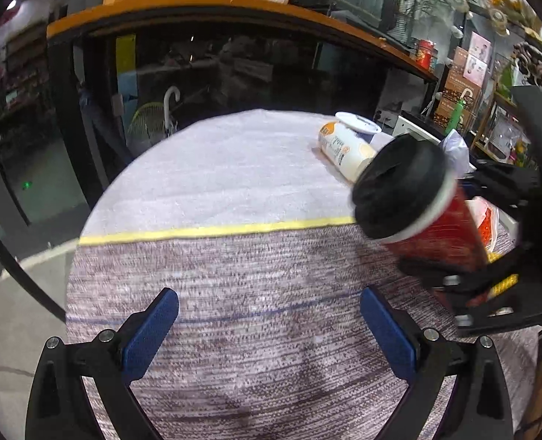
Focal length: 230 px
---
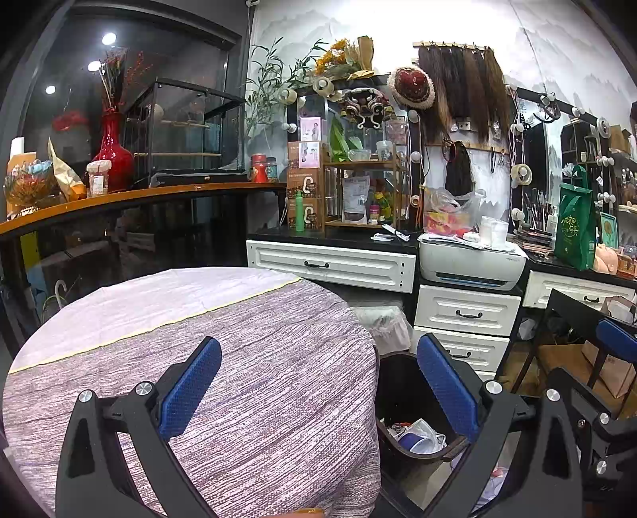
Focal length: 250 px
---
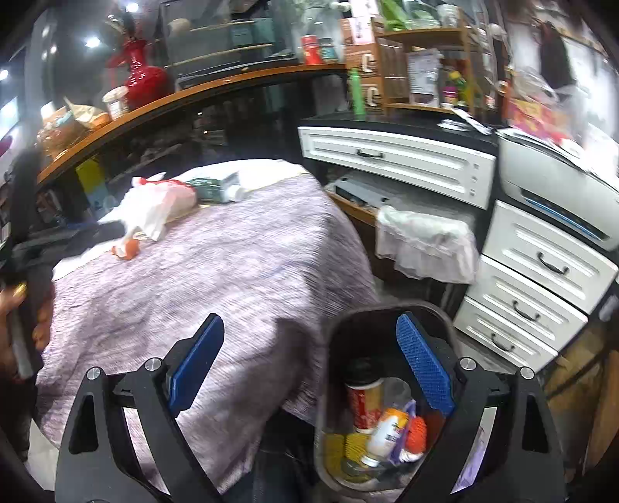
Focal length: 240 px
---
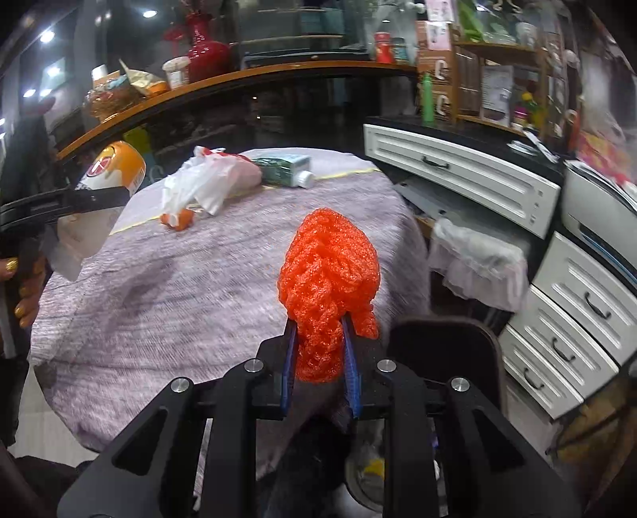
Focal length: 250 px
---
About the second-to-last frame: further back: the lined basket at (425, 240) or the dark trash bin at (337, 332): lined basket
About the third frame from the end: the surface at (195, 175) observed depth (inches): 36.8
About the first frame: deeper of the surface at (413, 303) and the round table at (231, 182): round table at (231, 182)
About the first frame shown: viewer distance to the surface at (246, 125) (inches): 16.5
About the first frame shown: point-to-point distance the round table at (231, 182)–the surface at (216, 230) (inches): 3.2
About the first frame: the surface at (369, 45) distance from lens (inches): 21.8
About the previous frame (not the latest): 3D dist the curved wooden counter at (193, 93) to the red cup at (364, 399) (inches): 40.5
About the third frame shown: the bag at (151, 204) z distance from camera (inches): 11.8
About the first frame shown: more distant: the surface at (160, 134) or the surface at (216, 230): surface at (160, 134)
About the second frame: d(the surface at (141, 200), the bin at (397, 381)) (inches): 40.5
